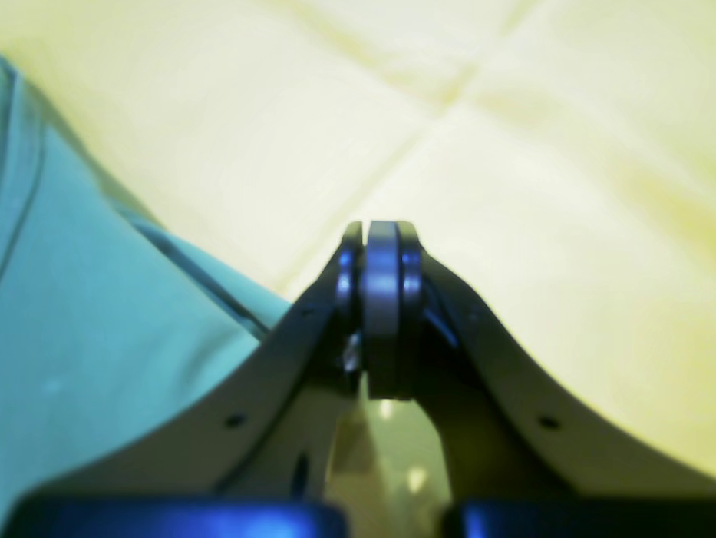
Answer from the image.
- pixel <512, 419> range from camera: 5.8 centimetres.
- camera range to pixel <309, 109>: 21.0 centimetres.
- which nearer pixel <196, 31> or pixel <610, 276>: Pixel <610, 276>.
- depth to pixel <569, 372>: 18.1 centimetres.
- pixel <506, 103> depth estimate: 20.9 centimetres.
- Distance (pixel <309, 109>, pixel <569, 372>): 17.4 centimetres.
